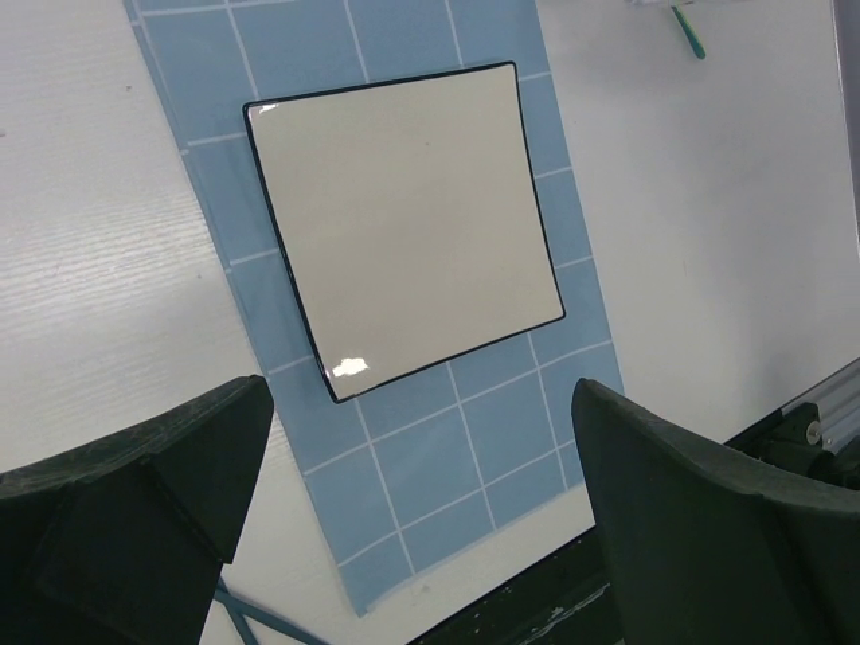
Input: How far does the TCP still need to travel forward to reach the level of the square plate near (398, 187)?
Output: Roughly 9.9 inches.
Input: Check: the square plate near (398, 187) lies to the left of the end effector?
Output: Yes.
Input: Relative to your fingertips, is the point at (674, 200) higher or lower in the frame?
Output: Higher.
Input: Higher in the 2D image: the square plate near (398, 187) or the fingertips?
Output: The square plate near (398, 187).
